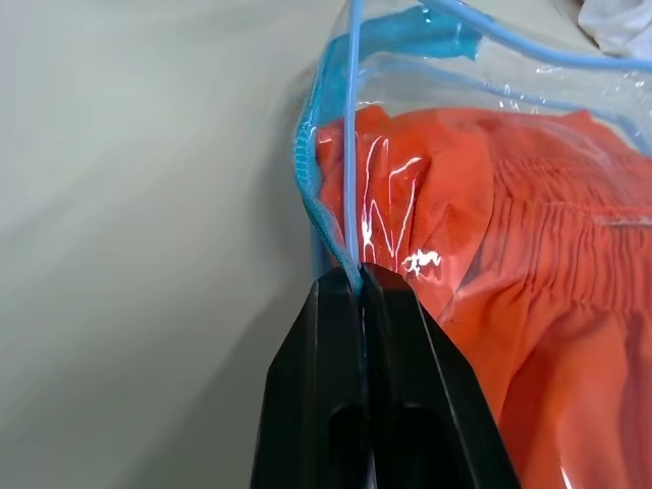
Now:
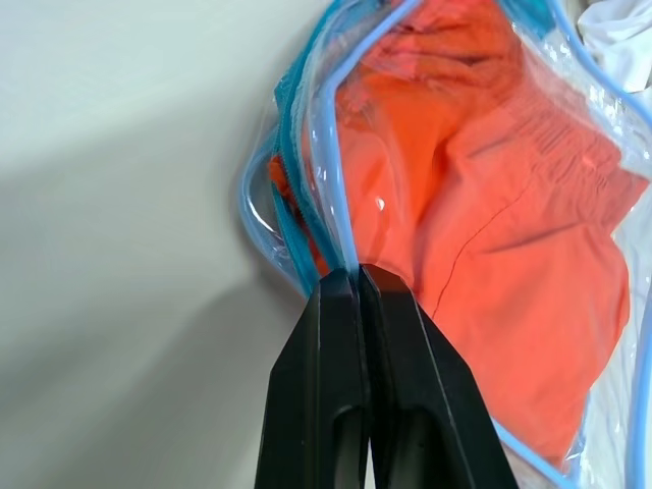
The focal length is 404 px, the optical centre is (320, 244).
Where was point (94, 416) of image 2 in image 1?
out of view
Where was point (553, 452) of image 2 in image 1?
out of view
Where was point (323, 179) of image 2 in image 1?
moved
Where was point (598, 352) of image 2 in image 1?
out of view
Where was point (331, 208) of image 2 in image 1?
moved
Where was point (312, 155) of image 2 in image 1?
moved
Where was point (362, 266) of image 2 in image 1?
on the gripper
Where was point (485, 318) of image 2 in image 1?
out of view
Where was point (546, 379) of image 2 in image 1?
out of view
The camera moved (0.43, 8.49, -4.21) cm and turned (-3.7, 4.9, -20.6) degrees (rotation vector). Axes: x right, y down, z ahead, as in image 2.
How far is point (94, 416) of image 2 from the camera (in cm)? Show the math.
Match in image 1: out of view, so can't triangulate
Depth by eye: about 9.4 cm
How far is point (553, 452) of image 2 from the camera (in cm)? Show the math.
Match in image 1: out of view, so can't triangulate
Depth by eye: about 13.9 cm
